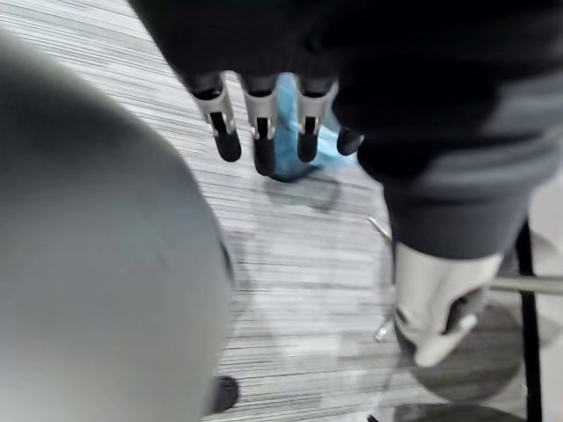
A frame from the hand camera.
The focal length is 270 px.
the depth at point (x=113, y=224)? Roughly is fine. 0.14 m.
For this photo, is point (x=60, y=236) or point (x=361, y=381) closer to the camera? Point (x=60, y=236).
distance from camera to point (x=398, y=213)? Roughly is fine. 0.07 m.
